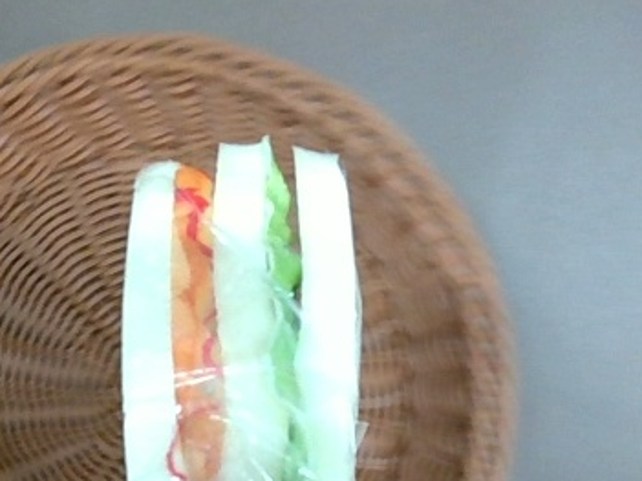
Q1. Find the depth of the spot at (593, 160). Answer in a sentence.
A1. The z-distance from the camera to the spot at (593, 160) is 13.0 in.

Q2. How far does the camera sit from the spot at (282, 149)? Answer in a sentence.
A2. Measured from the camera, the spot at (282, 149) is 11.8 in away.

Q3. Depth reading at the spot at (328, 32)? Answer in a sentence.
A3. Measured from the camera, the spot at (328, 32) is 13.1 in away.

